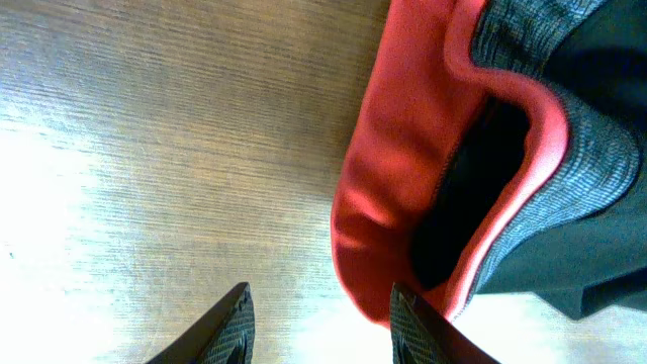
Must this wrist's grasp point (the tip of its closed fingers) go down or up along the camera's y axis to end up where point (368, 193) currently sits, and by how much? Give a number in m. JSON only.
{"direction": "up", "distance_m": 0.030}

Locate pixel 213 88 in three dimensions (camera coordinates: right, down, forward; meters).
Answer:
(-0.036, -0.031, 0.106)

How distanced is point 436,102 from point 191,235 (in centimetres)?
10.7

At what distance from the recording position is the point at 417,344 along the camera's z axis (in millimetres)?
70

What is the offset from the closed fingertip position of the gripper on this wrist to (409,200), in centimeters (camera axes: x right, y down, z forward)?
(3.4, -2.7, 3.1)

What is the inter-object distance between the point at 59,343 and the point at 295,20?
0.590 feet

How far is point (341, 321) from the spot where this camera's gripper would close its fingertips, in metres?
0.09

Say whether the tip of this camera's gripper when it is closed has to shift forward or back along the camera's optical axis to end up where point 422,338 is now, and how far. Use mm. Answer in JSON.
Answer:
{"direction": "back", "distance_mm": 29}

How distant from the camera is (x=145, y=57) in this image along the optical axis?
0.10m

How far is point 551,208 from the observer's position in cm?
8.9

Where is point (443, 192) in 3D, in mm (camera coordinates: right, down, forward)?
(45, 4, 125)

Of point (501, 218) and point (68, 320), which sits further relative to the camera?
point (68, 320)

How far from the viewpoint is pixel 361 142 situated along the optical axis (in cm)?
11.6

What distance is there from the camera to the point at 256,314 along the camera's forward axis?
166 mm

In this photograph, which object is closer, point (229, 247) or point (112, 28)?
point (112, 28)

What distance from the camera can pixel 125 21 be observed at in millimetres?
93

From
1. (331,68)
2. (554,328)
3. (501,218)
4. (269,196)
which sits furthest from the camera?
(554,328)

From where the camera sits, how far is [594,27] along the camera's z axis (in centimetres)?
11.1

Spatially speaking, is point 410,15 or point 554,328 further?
point 554,328

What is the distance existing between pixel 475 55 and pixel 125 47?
0.349ft

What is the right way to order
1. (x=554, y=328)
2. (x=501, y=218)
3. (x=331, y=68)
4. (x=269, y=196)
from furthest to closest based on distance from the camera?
(x=554, y=328) > (x=269, y=196) > (x=331, y=68) > (x=501, y=218)

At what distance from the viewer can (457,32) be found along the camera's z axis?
0.10 metres

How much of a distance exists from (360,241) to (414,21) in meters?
0.08

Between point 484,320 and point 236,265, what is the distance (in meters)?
0.16

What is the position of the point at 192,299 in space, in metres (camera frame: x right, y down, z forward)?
(-0.062, 0.055, 0.153)

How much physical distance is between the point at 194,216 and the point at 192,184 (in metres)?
0.01

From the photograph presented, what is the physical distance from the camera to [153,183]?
0.12 meters
